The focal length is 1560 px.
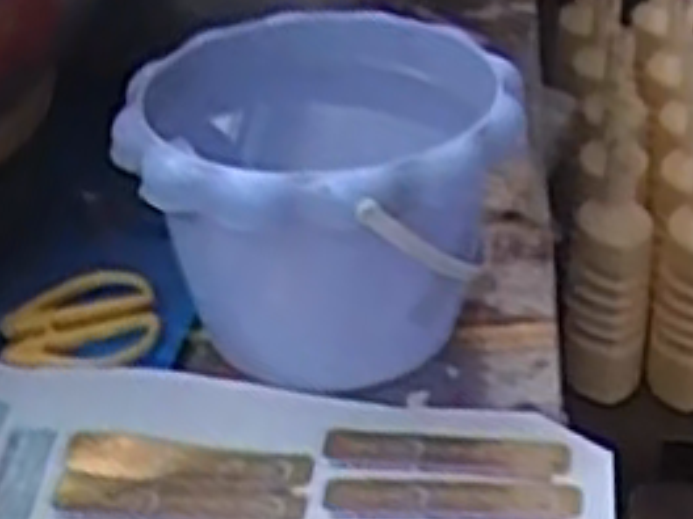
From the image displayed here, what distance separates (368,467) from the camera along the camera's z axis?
583 millimetres

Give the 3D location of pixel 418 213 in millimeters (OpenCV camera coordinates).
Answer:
(25, -16, 546)

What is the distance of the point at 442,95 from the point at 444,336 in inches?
3.95

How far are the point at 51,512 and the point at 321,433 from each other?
0.10 meters

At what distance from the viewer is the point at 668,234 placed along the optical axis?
4.719 ft

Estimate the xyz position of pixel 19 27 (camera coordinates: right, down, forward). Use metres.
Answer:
(-0.124, -0.088, 0.592)

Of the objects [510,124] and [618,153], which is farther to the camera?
[618,153]

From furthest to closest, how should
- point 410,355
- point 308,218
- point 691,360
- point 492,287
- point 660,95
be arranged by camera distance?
point 660,95 → point 691,360 → point 492,287 → point 410,355 → point 308,218

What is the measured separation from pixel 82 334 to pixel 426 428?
0.489 feet

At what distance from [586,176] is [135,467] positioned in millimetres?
982

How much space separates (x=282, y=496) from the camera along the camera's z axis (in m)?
0.57

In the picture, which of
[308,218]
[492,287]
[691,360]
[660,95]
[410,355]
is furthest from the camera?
[660,95]

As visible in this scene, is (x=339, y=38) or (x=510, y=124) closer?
(x=510, y=124)

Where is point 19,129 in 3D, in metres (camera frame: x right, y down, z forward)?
(-0.132, -0.052, 0.630)

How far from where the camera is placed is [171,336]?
663 millimetres

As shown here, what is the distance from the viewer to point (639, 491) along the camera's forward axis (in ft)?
4.64

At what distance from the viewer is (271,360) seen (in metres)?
0.61

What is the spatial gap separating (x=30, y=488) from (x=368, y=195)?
0.553ft

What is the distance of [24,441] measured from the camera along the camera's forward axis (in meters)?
0.60

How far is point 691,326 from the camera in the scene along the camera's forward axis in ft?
4.71

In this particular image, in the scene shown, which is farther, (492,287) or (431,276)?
(492,287)

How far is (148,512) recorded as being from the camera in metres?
0.57

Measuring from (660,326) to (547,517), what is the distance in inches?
35.95
